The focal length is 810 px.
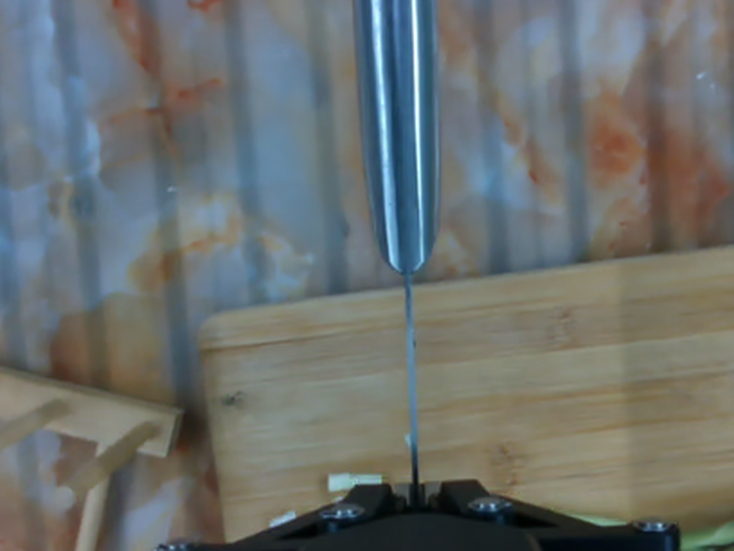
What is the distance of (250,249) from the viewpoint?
0.407 meters

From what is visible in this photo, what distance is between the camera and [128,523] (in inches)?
16.49

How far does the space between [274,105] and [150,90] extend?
0.198ft

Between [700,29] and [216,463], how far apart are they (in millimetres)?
314

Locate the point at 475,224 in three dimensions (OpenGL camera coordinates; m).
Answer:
(0.054, 0.025, -0.398)

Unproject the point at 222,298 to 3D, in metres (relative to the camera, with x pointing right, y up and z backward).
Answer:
(-0.072, -0.011, -0.409)

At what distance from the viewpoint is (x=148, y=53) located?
0.405m

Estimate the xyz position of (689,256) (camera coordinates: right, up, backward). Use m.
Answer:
(0.153, 0.009, -0.376)

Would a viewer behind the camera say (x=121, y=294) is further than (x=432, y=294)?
Yes

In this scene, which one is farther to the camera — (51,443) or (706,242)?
(51,443)

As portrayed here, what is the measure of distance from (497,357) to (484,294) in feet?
0.101

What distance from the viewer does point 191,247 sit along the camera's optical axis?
40.9cm

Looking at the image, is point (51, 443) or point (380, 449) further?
point (51, 443)

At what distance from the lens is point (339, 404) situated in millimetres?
390

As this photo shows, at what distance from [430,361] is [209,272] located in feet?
0.388

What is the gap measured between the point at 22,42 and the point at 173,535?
0.253 metres

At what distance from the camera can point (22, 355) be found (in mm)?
418

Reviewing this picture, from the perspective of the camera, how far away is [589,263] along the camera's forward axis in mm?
382

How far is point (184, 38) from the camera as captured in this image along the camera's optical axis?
0.403 metres

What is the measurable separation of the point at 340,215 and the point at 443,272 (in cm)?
5.8

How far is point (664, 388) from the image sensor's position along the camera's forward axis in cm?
37.9
